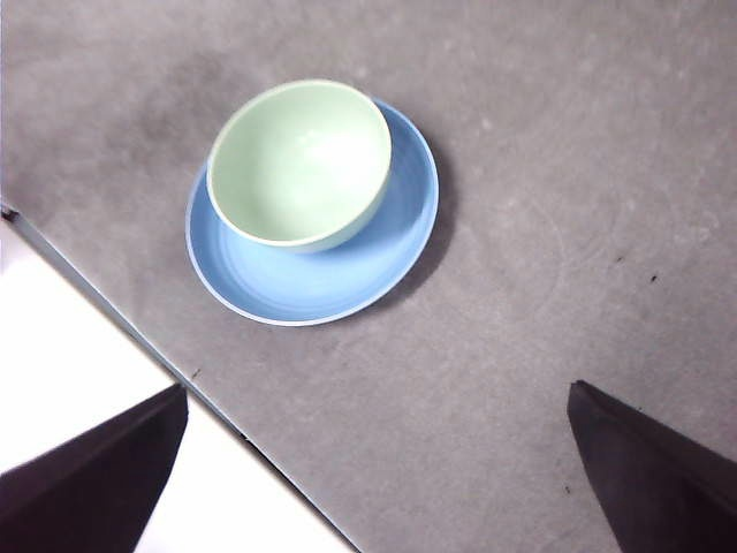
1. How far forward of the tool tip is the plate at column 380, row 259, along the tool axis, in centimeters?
Roughly 25.9 centimeters ahead of the tips.
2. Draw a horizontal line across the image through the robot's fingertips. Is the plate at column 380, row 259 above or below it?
In the image, the plate at column 380, row 259 is above the robot's fingertips.
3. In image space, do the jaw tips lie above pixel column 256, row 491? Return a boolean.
True.
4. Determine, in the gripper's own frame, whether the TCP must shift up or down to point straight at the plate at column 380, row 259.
It's down in the gripper's frame.
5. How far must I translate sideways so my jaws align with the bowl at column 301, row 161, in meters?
Best guess: 0.063 meters left.
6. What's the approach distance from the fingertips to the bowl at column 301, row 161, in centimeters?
Still 32.8 centimeters.
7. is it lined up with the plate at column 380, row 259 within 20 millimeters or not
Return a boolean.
False
